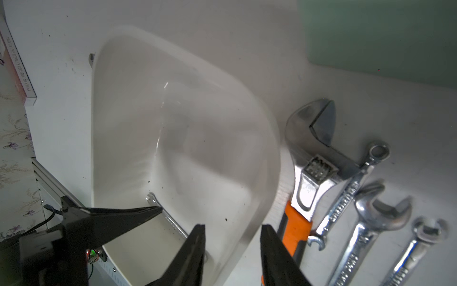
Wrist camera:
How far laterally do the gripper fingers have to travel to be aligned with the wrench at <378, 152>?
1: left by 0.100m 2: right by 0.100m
2
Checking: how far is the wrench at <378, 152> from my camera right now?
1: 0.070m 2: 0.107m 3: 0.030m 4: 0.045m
2
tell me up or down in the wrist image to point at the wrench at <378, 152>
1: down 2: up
2
